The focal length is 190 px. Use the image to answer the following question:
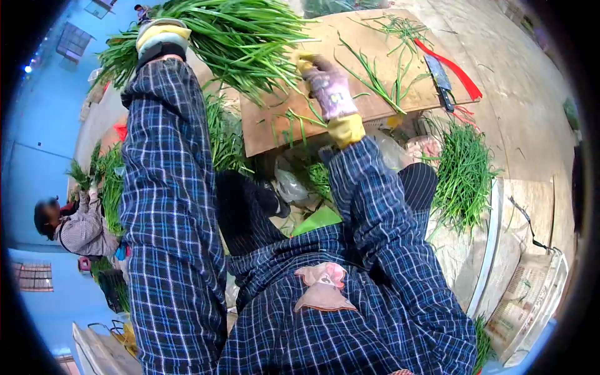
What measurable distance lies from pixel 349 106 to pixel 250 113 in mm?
437

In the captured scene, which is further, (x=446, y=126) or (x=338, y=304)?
(x=446, y=126)

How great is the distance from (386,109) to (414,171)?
0.716 ft

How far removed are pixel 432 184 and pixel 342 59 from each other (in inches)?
19.77

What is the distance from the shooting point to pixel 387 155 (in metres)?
0.718

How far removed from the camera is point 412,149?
0.764 metres

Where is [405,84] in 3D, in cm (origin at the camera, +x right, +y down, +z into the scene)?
(36.2, -34.5, 47.9)

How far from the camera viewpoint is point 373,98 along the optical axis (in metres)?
0.507

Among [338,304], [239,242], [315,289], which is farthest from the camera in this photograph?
[239,242]

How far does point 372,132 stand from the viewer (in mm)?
703

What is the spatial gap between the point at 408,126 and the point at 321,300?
0.922m

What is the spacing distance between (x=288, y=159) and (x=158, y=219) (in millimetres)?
760

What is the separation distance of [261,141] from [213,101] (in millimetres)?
338

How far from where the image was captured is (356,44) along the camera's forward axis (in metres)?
0.535

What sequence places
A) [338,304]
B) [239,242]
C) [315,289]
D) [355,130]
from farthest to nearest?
1. [239,242]
2. [355,130]
3. [315,289]
4. [338,304]

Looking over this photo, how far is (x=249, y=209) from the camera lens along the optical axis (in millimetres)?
507

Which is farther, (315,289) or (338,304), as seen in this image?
(315,289)

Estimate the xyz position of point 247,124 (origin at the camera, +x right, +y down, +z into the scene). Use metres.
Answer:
(-0.162, -0.221, 0.617)

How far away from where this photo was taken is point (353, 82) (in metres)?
0.525

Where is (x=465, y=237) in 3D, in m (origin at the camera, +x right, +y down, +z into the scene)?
(0.893, 0.249, 0.678)

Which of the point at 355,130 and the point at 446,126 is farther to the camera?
the point at 446,126

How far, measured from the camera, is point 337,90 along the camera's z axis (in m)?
0.269

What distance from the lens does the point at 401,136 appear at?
0.816m
